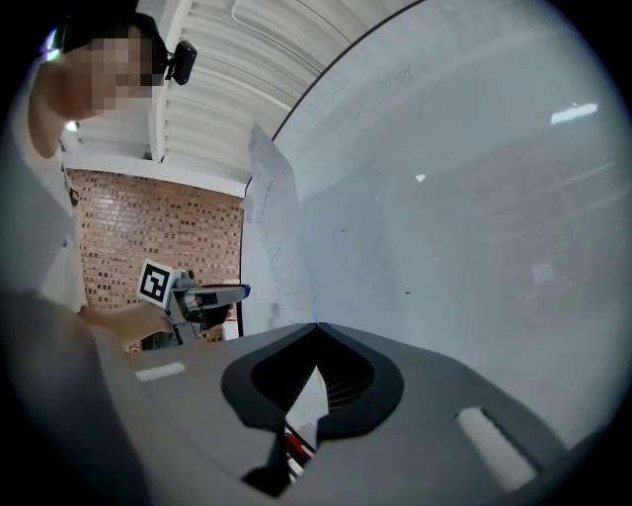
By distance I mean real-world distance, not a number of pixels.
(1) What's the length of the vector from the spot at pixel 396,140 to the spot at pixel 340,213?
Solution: 10.1 centimeters.
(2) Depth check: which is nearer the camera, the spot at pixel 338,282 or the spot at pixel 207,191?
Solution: The spot at pixel 338,282.
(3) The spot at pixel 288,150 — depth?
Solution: 32.6 centimeters.
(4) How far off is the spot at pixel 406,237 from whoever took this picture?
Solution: 11.3 centimeters.
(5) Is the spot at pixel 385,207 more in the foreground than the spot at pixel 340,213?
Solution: Yes.
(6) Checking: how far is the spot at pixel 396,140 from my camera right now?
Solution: 11.9 centimeters.
